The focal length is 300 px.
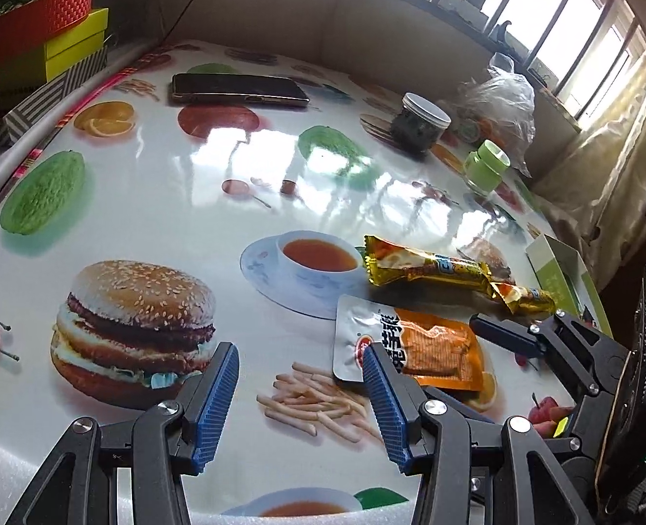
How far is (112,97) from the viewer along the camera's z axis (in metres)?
0.234

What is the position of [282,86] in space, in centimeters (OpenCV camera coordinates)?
(-4.7, -22.3, 33.1)

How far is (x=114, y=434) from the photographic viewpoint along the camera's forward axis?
6.0cm

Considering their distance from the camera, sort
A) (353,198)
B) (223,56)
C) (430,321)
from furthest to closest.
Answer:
(223,56)
(353,198)
(430,321)

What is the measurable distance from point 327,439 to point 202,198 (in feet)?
0.571

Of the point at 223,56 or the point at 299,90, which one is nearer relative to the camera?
the point at 299,90

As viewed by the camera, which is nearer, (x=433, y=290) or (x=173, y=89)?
(x=433, y=290)

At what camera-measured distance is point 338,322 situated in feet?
0.580

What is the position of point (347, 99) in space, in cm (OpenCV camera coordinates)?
(4.1, -24.3, 40.1)

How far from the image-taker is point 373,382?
0.102 metres

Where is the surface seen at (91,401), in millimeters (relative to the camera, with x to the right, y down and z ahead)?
(-111, 67, 101)

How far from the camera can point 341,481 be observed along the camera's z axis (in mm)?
125

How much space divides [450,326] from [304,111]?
0.920 ft

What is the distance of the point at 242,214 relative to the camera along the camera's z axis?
20.0cm

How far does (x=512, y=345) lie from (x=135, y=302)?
238mm

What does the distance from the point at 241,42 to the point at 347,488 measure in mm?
635

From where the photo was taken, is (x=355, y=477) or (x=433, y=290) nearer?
(x=355, y=477)

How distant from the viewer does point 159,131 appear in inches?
8.75

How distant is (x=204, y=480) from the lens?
10.3cm

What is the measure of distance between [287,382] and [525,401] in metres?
0.212

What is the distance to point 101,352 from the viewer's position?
0.117m

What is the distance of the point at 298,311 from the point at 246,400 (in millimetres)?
61

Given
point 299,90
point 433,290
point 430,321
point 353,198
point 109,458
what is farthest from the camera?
point 299,90
